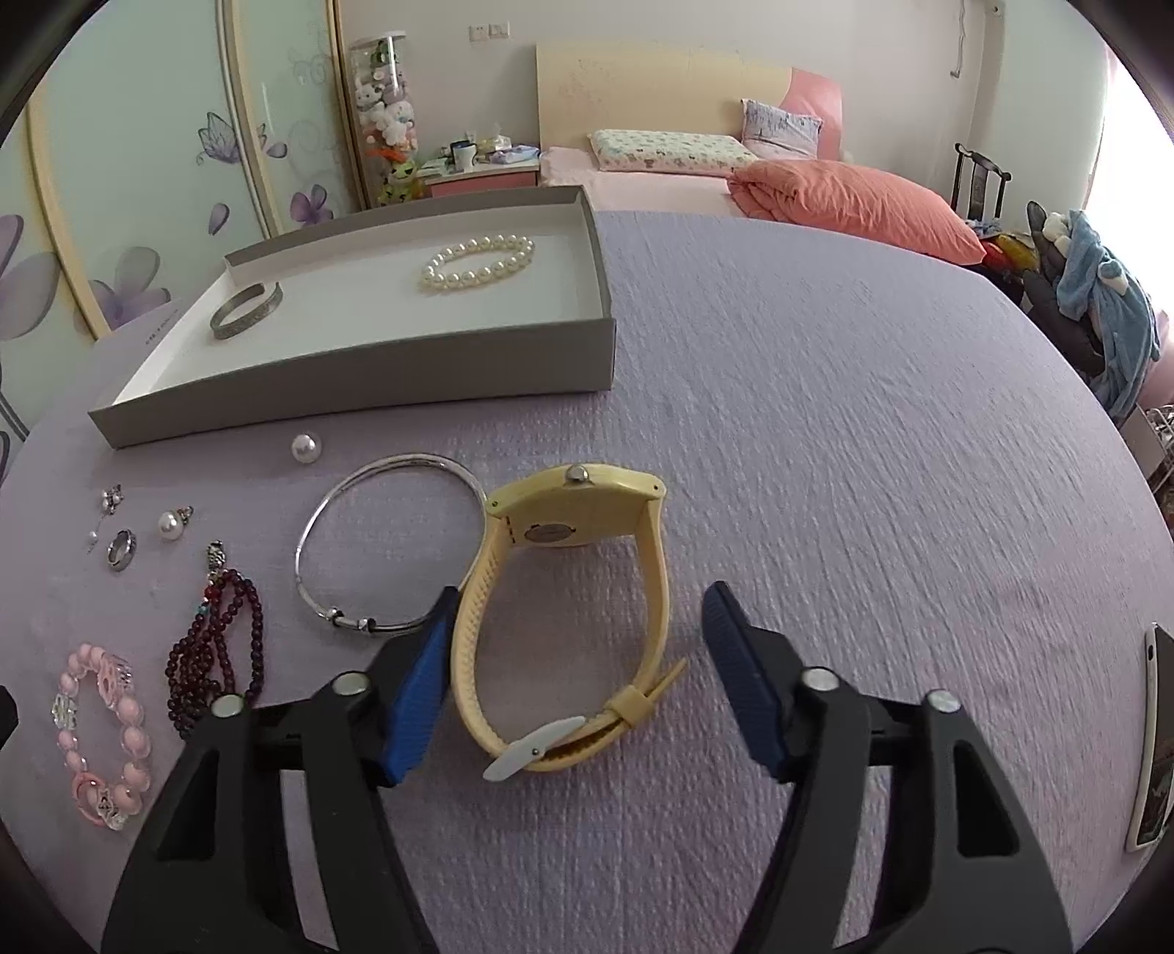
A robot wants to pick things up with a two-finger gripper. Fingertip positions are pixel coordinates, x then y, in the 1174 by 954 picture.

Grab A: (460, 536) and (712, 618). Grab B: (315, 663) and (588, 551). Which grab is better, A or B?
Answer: A

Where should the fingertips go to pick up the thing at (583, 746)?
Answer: [[588, 645], [712, 629]]

